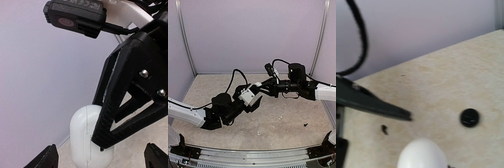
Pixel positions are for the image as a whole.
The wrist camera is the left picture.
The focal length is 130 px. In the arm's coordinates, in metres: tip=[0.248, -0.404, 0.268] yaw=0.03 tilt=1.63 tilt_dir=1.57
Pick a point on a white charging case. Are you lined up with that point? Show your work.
White charging case: pixel (82, 141)
Going straight down, the gripper lands at: (100, 151)
Offset right in the image ≈ -0.009 m
Offset up in the image ≈ 0.005 m
Image right, in the arm's axes = (cos(yaw), sin(yaw)) = (cos(0.03), sin(0.03)) = (1.000, 0.030)
Image up, in the arm's axes = (-sin(yaw), cos(yaw)) = (-0.030, 1.000)
Move = offset right × image right + offset up × image up = -0.009 × (1.000, 0.030) + 0.005 × (-0.030, 1.000) = (-0.009, 0.005) m
New position = tip + move = (0.248, -0.404) + (-0.009, 0.005) = (0.239, -0.399) m
Distance to move = √((-0.009)² + 0.005²) = 0.010 m
Lined up (within 0.02 m)? 0.010 < 0.02, so yes
